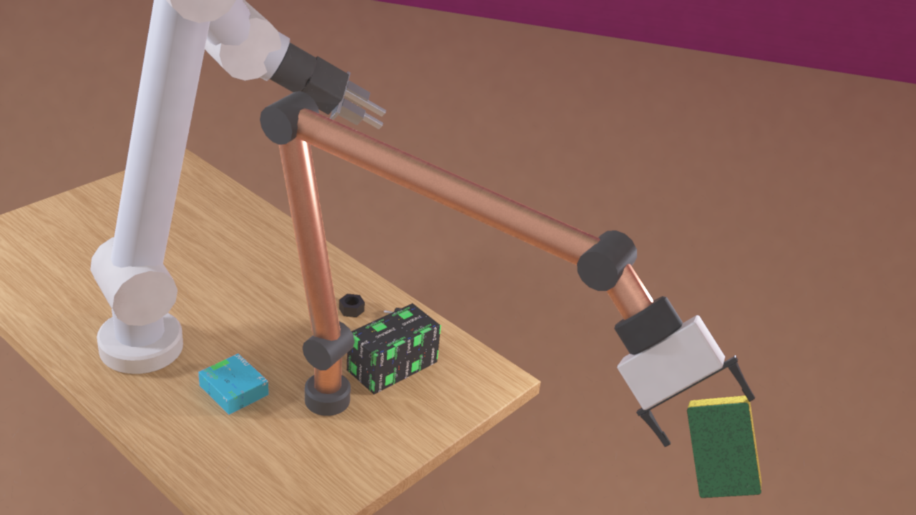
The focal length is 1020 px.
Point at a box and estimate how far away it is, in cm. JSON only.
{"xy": [233, 383], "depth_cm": 153.1}
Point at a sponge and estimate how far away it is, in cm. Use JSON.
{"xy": [724, 447], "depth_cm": 117.1}
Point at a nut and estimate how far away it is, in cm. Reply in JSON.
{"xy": [351, 305], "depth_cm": 172.5}
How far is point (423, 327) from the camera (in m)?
1.602
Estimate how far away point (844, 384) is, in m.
2.695
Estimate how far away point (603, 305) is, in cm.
288.6
